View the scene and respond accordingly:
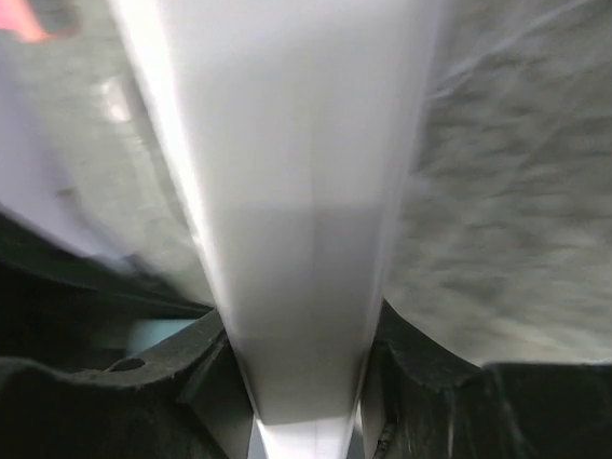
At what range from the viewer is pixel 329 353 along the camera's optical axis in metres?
0.10

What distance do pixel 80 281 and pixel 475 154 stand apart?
6.20 inches

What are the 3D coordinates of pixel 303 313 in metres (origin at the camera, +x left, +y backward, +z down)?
(0.000, -0.092, 0.018)

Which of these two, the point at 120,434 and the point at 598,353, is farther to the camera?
the point at 598,353

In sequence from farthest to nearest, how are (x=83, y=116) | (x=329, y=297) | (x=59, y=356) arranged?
(x=83, y=116)
(x=59, y=356)
(x=329, y=297)

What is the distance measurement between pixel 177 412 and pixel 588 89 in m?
0.13

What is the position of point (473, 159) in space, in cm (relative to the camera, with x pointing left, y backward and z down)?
(-6.2, -15.4, -2.6)

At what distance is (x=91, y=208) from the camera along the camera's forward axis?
2.071 feet

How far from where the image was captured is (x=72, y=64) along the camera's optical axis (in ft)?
1.23

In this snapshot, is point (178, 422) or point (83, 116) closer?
point (178, 422)

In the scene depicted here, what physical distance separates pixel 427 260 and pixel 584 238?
7.1 centimetres

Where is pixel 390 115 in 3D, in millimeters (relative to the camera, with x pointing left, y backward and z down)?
(-12, -62, -17)

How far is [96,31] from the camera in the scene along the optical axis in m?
0.31

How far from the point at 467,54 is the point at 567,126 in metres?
0.04

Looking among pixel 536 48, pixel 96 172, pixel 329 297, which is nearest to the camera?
pixel 329 297

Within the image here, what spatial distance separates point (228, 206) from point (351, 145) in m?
0.02

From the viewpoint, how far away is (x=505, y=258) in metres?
0.17

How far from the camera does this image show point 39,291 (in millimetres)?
167

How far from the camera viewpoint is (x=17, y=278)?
0.16 m

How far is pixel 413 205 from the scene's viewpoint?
0.19m

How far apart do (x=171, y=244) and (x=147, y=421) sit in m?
0.42

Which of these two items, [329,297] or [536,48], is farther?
[536,48]

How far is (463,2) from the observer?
0.421 feet
